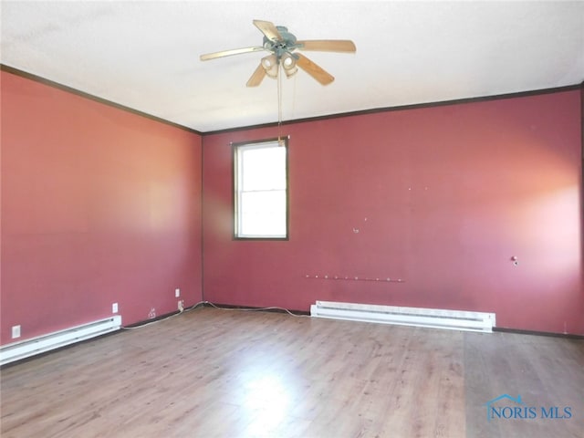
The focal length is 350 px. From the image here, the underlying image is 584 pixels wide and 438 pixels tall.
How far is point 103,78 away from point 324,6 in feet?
8.20

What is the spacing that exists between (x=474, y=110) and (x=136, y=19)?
3.84 m

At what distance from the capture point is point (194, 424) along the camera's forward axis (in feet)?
7.57

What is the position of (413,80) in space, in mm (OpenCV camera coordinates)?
(1319, -1497, 3783)

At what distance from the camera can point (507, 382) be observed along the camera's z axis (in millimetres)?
2875

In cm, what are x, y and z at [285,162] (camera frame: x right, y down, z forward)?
(-10, -86, 536)

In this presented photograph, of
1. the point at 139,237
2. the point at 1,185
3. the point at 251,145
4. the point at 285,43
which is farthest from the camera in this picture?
the point at 251,145

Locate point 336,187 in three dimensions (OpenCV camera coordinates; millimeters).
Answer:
(633, -451, 5000)

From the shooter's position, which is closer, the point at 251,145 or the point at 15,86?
the point at 15,86

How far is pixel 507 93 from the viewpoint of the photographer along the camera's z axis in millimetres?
4168

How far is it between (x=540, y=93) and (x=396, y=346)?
3337 mm

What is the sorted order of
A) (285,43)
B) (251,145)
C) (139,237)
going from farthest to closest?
(251,145)
(139,237)
(285,43)

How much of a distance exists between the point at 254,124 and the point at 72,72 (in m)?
2.57

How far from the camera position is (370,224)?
4812mm

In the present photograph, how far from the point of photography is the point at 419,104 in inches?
179

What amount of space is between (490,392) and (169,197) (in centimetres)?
449

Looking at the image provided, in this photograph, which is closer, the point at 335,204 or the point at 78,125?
the point at 78,125

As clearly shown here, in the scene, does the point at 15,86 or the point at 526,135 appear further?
the point at 526,135

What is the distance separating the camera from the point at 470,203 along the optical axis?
14.3 ft

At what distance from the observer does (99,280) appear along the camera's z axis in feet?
13.6

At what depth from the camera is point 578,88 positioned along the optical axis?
390cm

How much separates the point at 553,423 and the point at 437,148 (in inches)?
125

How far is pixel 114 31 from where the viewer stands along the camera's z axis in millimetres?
2730
